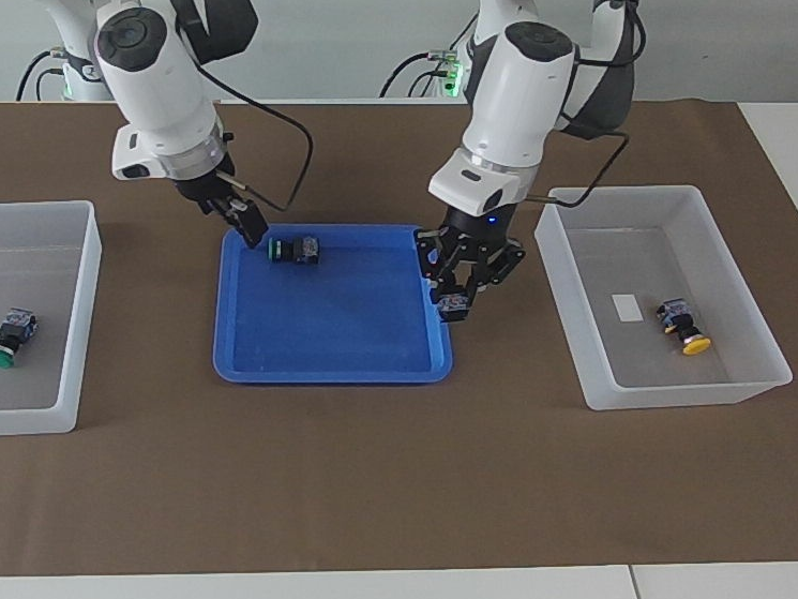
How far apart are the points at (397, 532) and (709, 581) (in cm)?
37.4
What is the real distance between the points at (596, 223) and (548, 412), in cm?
34.5
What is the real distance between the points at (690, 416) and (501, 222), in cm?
43.6
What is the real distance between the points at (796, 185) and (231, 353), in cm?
102.3
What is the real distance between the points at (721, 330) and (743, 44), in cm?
144.8
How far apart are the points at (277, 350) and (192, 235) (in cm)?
24.9
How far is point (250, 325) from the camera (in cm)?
96.8
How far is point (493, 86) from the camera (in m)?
0.667
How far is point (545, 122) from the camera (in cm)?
66.9
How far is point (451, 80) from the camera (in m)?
1.446
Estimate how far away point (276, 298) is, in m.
0.993
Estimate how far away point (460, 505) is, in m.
0.827
